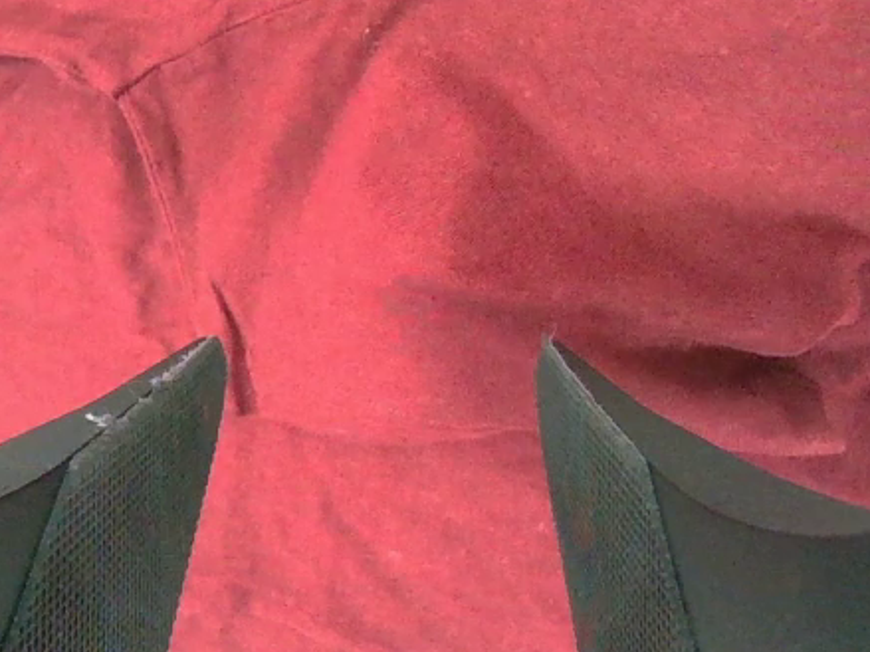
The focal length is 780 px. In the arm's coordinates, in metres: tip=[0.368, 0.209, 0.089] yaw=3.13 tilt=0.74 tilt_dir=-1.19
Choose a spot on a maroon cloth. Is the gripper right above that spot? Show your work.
Maroon cloth: pixel (379, 90)
Going straight down, the gripper lands at: (469, 285)
Gap right in the image ≈ -0.027 m
Gap up in the image ≈ 0.052 m
Image right, in the arm's axes = (cos(yaw), sin(yaw)) = (cos(3.13), sin(3.13)) = (-1.000, 0.012)
Image up, in the arm's axes = (-sin(yaw), cos(yaw)) = (-0.012, -1.000)
Move = gap right × image right + gap up × image up = -0.027 × (-1.000, 0.012) + 0.052 × (-0.012, -1.000) = (0.026, -0.052) m
Target = tip + move = (0.368, 0.209) + (0.026, -0.052) = (0.394, 0.157) m
Distance to move = √(0.026² + (-0.052)²) = 0.058 m
Lined up (within 0.02 m)? 0.058 ≥ 0.02, so no
